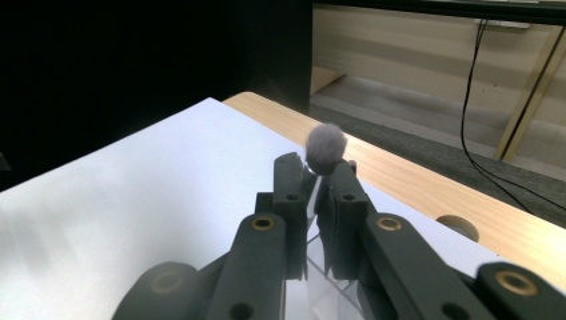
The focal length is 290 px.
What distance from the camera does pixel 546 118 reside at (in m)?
1.116

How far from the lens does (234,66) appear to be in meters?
1.072

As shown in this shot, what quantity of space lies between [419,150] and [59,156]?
1.487m

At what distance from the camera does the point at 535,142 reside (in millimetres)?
1276

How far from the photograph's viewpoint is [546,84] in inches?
41.82

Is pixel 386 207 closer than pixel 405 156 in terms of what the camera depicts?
Yes

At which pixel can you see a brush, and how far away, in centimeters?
(326, 147), 7.3 centimeters

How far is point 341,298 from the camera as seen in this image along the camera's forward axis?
0.196 meters

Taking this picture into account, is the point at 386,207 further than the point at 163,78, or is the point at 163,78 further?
the point at 163,78

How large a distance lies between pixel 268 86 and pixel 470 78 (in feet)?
2.739

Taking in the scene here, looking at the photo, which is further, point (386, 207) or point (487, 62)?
point (487, 62)

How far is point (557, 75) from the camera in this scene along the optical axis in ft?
3.390

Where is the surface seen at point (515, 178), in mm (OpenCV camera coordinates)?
(1033, 83, 1272)

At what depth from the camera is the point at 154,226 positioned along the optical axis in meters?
0.388

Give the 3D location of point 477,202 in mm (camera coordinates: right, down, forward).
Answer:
(261, 57, 386)

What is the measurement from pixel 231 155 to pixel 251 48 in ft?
2.410

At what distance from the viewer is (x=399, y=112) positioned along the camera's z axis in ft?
5.535

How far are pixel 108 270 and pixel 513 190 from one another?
58.34 inches
